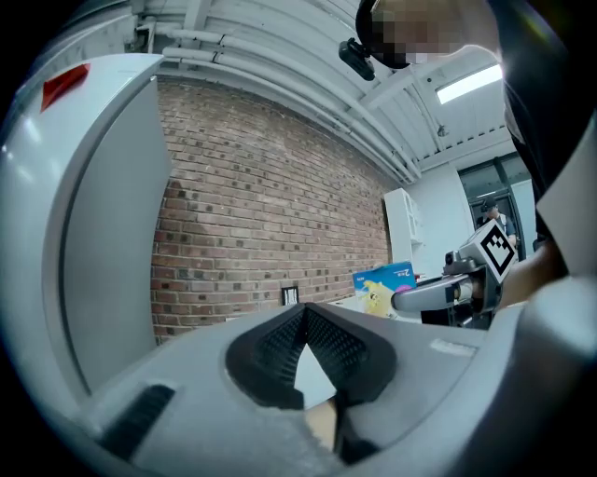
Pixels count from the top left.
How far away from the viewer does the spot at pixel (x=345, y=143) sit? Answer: ~158.9 cm.
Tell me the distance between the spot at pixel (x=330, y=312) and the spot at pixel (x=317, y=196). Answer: ~110.9 cm.
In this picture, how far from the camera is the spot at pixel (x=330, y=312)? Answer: ~8.7 cm.
